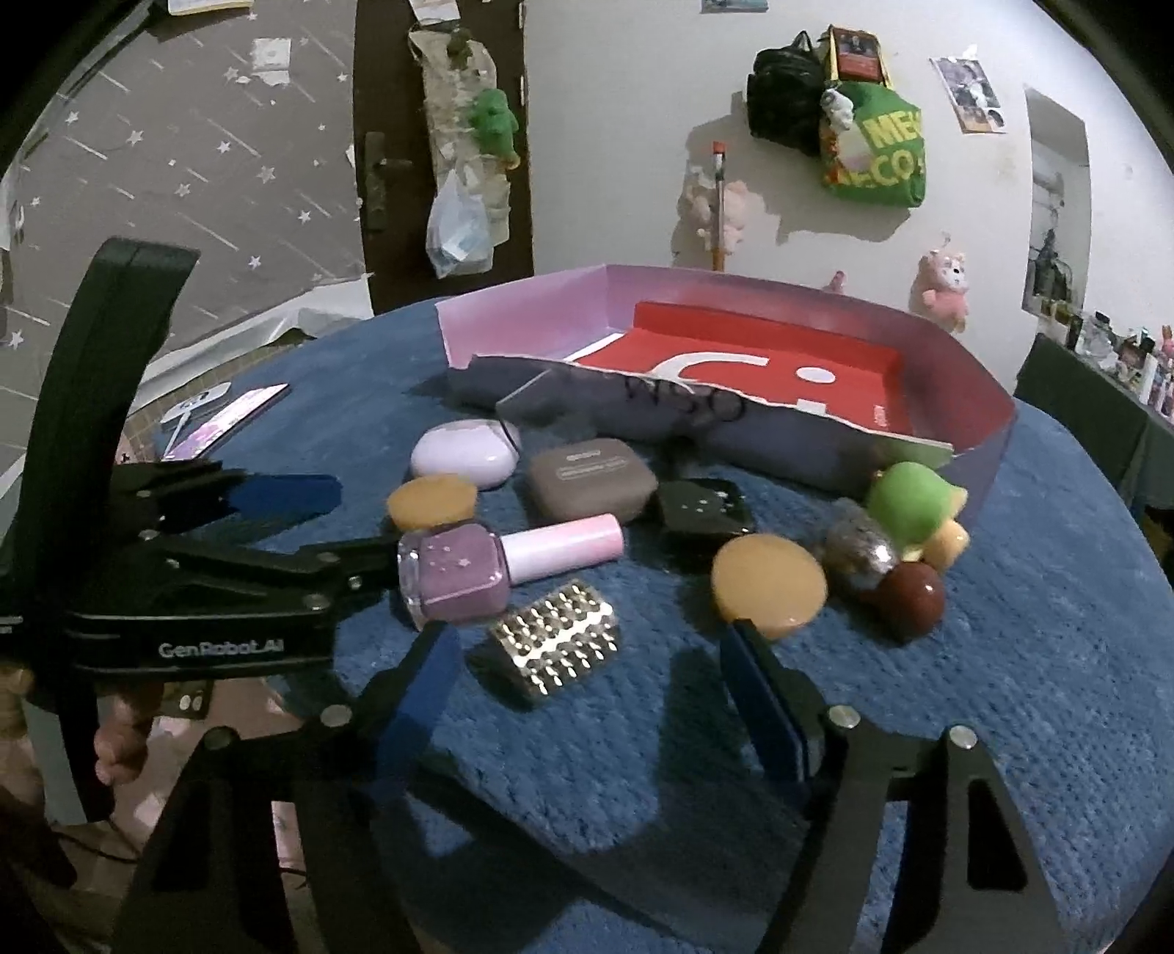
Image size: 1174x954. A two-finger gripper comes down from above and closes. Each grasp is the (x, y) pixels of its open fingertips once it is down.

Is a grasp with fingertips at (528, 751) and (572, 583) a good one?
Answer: Yes

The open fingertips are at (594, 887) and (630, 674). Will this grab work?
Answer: No

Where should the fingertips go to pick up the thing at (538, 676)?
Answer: [[458, 690], [641, 613]]

